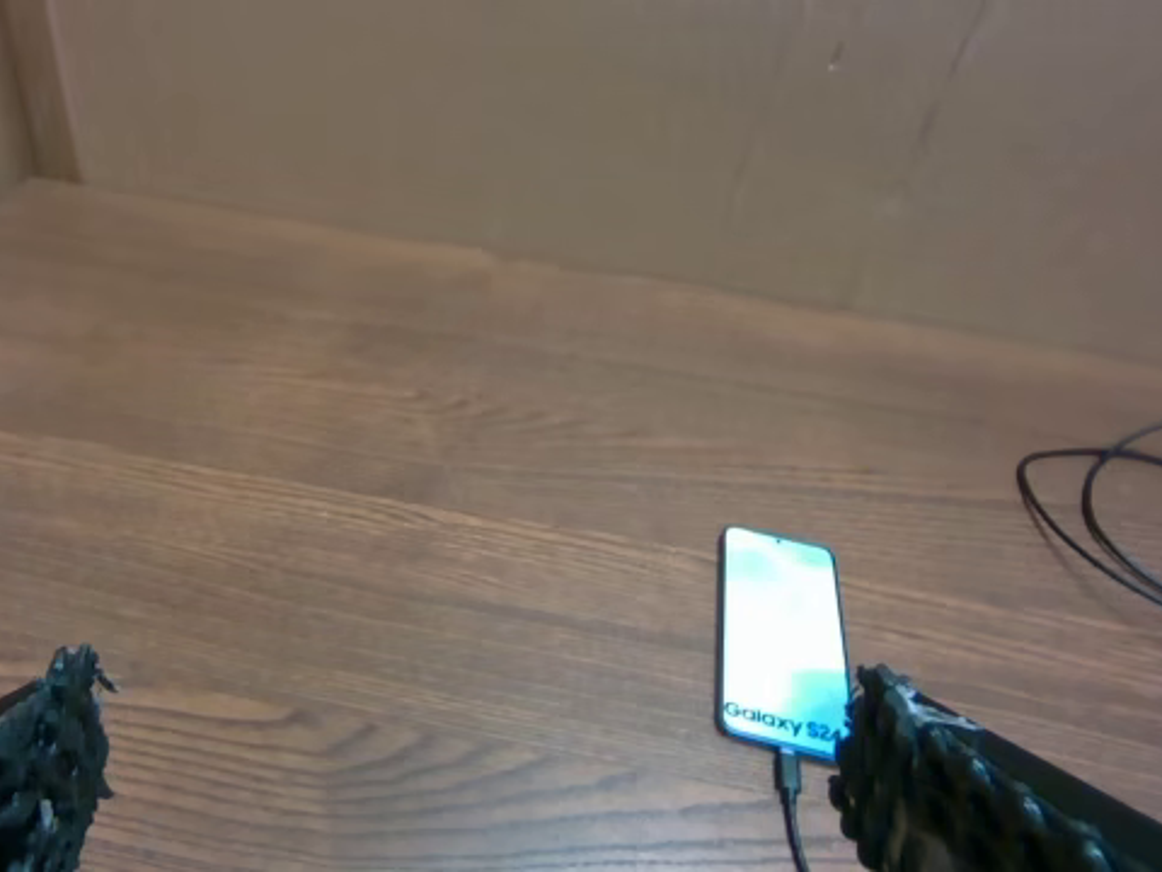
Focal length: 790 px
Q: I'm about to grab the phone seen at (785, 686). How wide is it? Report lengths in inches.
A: 3.1 in.
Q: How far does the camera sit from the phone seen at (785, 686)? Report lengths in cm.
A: 45.1 cm.
